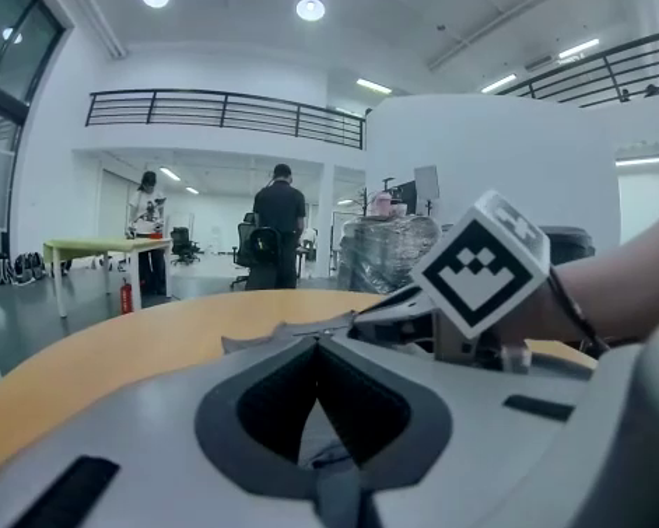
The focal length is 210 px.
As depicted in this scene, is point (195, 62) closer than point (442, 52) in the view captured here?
Yes

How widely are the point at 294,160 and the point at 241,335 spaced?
3.993 meters

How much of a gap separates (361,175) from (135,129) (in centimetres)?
480.5

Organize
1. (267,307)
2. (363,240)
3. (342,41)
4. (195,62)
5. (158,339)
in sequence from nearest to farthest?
(158,339), (267,307), (363,240), (195,62), (342,41)

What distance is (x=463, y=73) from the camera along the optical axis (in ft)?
13.683

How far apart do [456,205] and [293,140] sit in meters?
3.073

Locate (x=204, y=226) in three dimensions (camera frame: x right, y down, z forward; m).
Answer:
(-4.216, -1.198, 6.387)

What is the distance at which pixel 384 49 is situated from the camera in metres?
3.700

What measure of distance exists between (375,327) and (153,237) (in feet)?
9.610

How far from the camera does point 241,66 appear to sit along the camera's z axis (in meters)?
3.061

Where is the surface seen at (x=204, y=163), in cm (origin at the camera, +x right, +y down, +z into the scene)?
(-267.4, -211.7, 375.9)

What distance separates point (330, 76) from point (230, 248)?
241.14 inches

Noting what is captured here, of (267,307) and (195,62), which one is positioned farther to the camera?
(195,62)

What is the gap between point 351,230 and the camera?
1483 mm

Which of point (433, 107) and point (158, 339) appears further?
point (433, 107)

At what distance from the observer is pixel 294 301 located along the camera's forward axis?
63.5 centimetres

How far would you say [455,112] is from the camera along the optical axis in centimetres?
209.2

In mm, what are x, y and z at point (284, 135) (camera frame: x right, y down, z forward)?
(-836, -2450, 3514)

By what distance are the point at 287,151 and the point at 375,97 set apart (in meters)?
3.711

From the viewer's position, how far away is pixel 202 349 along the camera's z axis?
1.096 ft

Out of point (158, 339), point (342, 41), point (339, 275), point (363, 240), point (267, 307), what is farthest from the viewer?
point (342, 41)

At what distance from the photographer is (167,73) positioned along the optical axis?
8.282 feet

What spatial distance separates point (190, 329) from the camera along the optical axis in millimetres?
388
